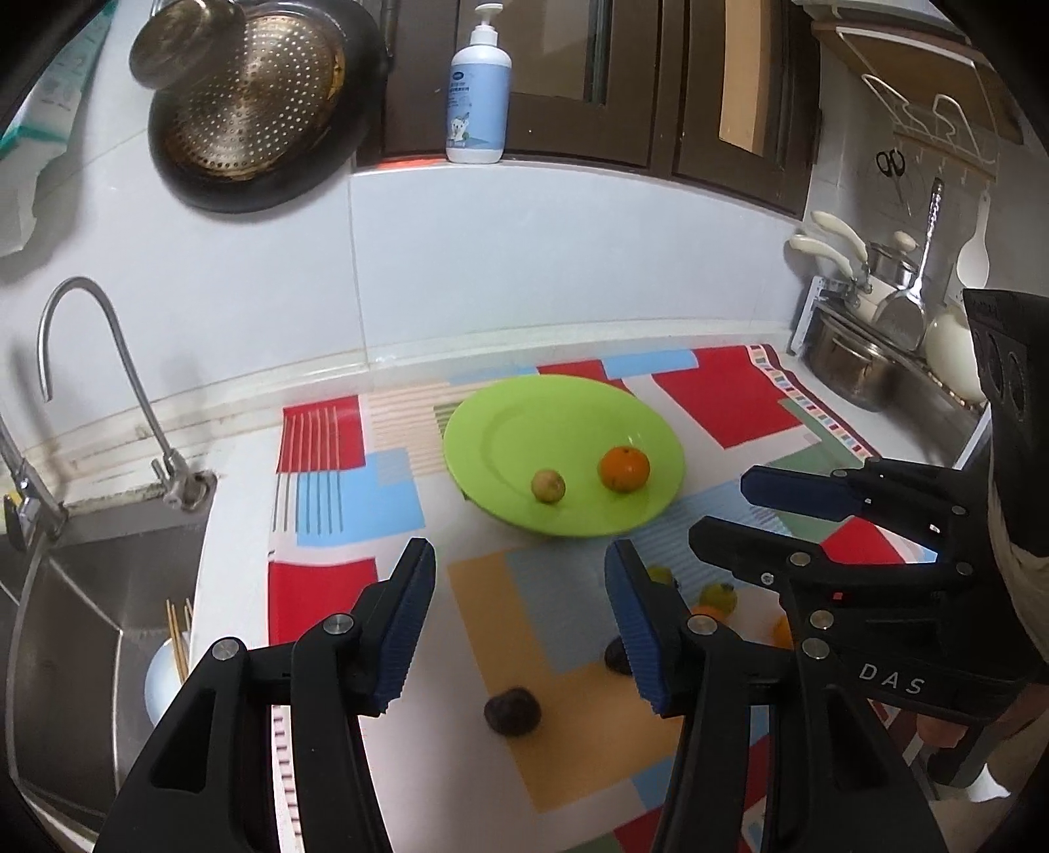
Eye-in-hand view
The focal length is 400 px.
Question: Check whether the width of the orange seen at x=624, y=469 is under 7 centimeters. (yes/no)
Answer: Yes

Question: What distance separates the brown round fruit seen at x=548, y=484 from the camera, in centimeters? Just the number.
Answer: 31

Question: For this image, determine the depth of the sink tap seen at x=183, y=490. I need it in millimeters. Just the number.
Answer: 295

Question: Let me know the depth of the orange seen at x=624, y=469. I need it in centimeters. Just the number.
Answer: 32

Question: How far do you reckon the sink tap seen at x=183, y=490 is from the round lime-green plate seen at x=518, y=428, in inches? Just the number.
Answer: 14

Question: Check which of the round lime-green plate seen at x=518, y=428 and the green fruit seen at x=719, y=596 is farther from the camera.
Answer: round lime-green plate

